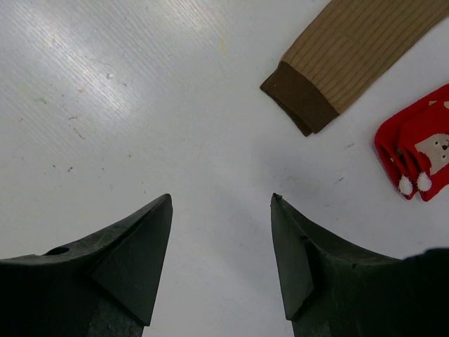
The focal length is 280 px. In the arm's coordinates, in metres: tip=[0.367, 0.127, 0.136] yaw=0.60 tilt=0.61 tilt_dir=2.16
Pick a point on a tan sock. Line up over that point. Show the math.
Tan sock: at (358, 38)
Where the gripper would land: (225, 151)
Error right in the picture ~ 0.114 m
Error up in the picture ~ 0.101 m
Picture right, in the arm's axes = (cos(yaw), sin(yaw)) = (cos(0.60), sin(0.60)) = (0.825, 0.565)
Picture up, in the arm's axes = (-sin(yaw), cos(yaw)) = (-0.565, 0.825)
Move = error right * picture right + error up * picture up = 0.114 * (0.825, 0.565) + 0.101 * (-0.565, 0.825) = (0.037, 0.148) m
New position = tip + move = (0.367, 0.127) + (0.037, 0.148) = (0.404, 0.275) m
Distance to move = sqrt(0.037**2 + 0.148**2) = 0.153 m
Lined up to begin with (within 0.02 m)? 0.153 >= 0.02, so no
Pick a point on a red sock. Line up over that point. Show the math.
Red sock: at (424, 133)
Where the gripper would land: (225, 151)
Error right in the picture ~ 0.185 m
Error up in the picture ~ 0.020 m
Picture right, in the arm's axes = (cos(yaw), sin(yaw)) = (cos(0.60), sin(0.60)) = (0.825, 0.565)
Picture up, in the arm's axes = (-sin(yaw), cos(yaw)) = (-0.565, 0.825)
Move = error right * picture right + error up * picture up = 0.185 * (0.825, 0.565) + 0.020 * (-0.565, 0.825) = (0.141, 0.121) m
New position = tip + move = (0.367, 0.127) + (0.141, 0.121) = (0.508, 0.248) m
Distance to move = sqrt(0.141**2 + 0.121**2) = 0.186 m
Lined up to begin with (within 0.02 m)? 0.186 >= 0.02, so no
